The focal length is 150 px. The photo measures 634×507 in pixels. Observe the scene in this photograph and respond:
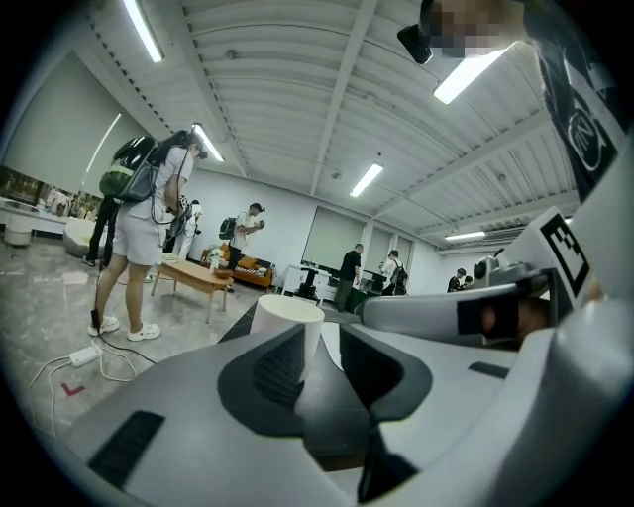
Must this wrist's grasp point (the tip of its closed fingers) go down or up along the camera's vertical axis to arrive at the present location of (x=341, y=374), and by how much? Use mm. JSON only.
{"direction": "down", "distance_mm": 129}

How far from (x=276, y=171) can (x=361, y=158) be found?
214.8 cm

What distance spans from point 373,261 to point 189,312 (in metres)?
4.375

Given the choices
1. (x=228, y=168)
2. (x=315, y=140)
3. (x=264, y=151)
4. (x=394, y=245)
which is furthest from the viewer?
(x=394, y=245)

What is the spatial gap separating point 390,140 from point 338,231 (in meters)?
2.770

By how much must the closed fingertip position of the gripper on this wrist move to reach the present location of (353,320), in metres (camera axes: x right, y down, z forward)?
(0.112, 0.183, 0.393)

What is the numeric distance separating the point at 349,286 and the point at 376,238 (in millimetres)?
2034

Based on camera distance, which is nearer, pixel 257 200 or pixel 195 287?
pixel 195 287

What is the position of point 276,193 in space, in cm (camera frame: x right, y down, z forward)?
(-117.7, -168.4, 388.4)

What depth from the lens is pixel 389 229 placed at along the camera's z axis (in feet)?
14.543

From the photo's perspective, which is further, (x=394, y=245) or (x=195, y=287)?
(x=394, y=245)

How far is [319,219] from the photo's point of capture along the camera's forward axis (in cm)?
416.9

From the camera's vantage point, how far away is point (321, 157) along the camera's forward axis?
233.0 cm

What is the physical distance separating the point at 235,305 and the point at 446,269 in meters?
5.820

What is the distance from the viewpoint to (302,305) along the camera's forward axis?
18.5cm

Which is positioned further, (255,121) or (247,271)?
(247,271)

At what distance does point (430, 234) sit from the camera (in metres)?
3.820

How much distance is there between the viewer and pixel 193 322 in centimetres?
116.9

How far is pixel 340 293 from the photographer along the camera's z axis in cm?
328.1

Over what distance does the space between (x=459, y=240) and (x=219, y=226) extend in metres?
6.791

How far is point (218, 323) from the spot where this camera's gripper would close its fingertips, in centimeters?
180.2

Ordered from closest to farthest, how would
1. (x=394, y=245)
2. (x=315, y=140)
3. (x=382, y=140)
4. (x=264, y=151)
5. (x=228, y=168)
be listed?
(x=382, y=140) → (x=315, y=140) → (x=264, y=151) → (x=228, y=168) → (x=394, y=245)

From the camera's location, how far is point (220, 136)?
2167mm

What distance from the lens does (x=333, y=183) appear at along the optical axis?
3370mm

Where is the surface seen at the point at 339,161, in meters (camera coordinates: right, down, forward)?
(0.373, -1.754, 2.558)

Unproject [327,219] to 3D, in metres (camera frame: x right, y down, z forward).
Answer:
(0.225, -1.008, 4.216)

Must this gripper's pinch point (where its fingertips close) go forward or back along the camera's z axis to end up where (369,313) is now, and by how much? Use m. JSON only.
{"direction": "back", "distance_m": 0.021}
